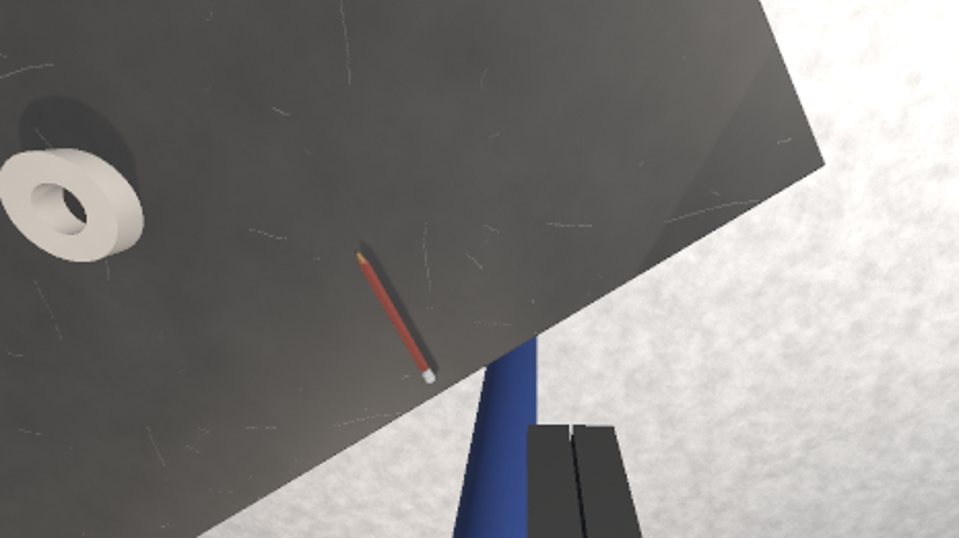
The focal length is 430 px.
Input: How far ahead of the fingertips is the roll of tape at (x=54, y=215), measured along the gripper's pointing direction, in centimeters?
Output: 17.1cm in the pointing direction.
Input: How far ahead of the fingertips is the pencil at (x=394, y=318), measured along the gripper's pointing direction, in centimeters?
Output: 16.8cm in the pointing direction.
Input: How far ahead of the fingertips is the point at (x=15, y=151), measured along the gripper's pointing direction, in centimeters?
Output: 18.2cm in the pointing direction.
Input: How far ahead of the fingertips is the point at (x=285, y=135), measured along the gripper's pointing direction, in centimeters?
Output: 17.9cm in the pointing direction.
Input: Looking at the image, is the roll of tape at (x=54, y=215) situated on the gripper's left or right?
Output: The roll of tape at (x=54, y=215)? left.
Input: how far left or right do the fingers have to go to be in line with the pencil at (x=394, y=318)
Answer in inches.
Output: Best guess: 4.2in left.
